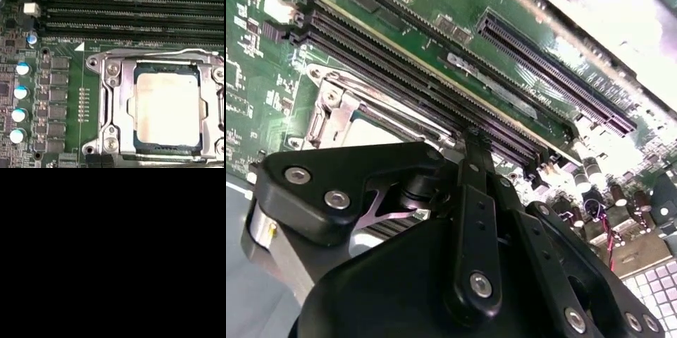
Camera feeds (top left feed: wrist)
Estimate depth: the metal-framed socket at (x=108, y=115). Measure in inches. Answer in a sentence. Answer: Looking through the camera, the metal-framed socket at (x=108, y=115) is about 6.8 inches away.
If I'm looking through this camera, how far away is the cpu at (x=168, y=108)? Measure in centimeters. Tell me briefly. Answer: The cpu at (x=168, y=108) is at a depth of 17.4 centimeters.
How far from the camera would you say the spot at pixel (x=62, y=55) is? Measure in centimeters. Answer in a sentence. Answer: The camera sees the spot at pixel (x=62, y=55) at a depth of 17.8 centimeters.
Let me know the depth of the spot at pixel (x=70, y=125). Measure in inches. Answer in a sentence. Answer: The range from the camera to the spot at pixel (x=70, y=125) is 6.8 inches.
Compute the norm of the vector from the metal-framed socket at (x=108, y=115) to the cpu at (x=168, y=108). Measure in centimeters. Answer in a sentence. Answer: The direct distance between the metal-framed socket at (x=108, y=115) and the cpu at (x=168, y=108) works out to 3.7 centimeters.
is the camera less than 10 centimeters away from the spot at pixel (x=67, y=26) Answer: Nope.
